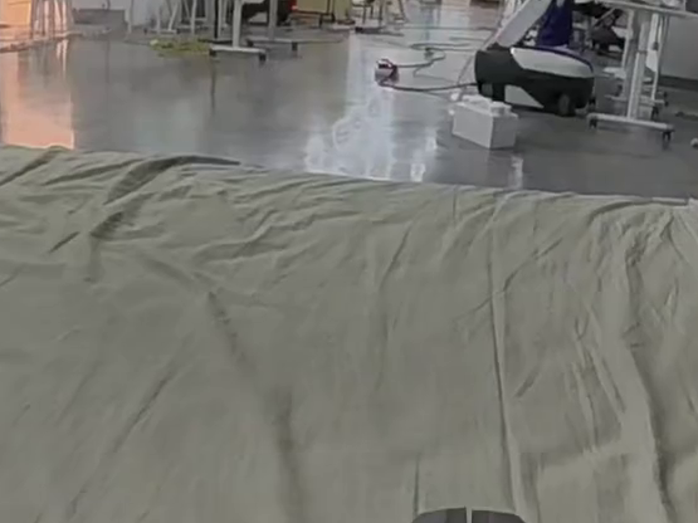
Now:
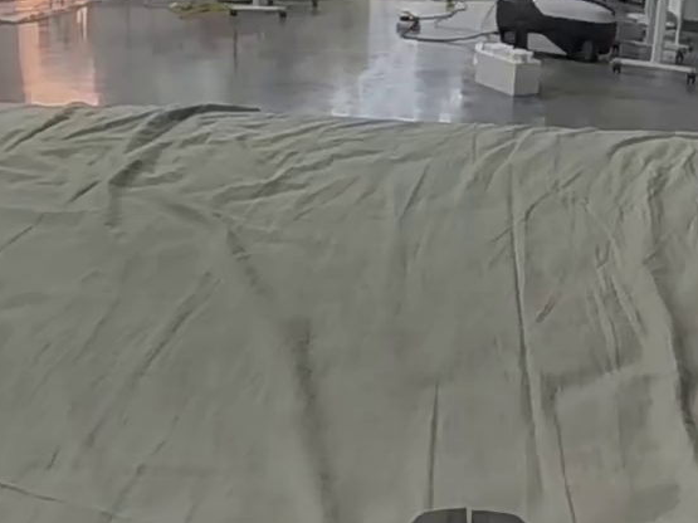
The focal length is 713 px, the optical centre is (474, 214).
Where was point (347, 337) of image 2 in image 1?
[329, 409]
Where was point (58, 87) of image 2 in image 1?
[35, 119]
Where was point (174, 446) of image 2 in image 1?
[156, 518]
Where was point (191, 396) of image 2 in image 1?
[173, 466]
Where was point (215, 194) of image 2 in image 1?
[196, 252]
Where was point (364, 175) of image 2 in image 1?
[344, 237]
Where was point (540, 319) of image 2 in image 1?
[519, 395]
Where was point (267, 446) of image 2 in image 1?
[250, 521]
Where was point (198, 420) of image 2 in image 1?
[180, 492]
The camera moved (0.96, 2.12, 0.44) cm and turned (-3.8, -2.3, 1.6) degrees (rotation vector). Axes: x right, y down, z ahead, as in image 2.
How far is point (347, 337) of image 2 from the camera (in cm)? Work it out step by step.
Same point in image 1: (329, 409)
Lens distortion: too large to triangulate
Depth ~ 48.9 cm
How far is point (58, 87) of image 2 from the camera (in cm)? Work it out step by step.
Same point in image 1: (35, 119)
Lens distortion: too large to triangulate
Depth ~ 339.5 cm
